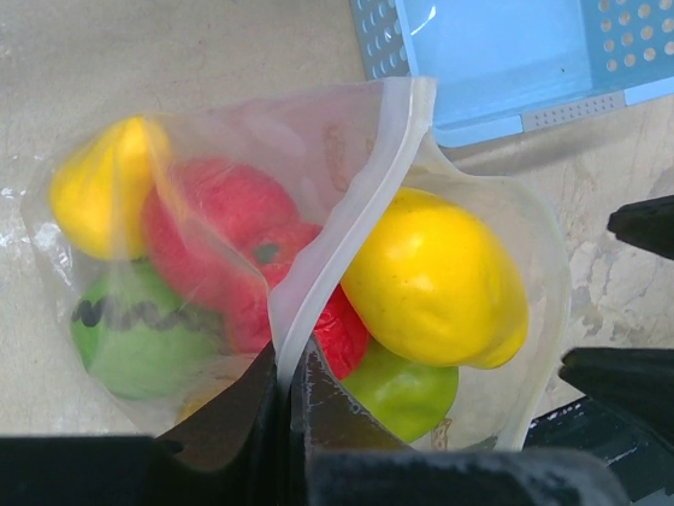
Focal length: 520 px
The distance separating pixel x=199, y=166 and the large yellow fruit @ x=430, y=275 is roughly 138 mm.
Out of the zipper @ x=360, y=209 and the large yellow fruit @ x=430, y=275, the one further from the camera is the large yellow fruit.
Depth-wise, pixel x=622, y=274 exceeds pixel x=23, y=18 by 158 mm.
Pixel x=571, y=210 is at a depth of 429 mm.
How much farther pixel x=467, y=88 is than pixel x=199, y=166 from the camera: 134 mm.
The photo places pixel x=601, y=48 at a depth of 406 mm.
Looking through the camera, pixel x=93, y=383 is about 328 mm away.
